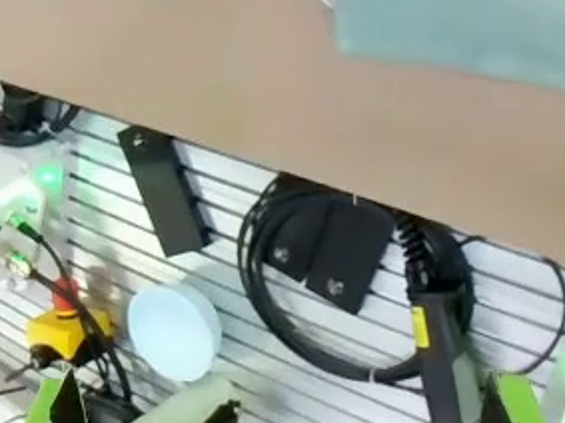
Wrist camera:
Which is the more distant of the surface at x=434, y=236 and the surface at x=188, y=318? surface at x=188, y=318
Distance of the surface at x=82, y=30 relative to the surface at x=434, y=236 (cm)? 35.3
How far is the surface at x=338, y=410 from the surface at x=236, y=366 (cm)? 12.9
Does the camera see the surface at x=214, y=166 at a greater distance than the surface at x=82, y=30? yes
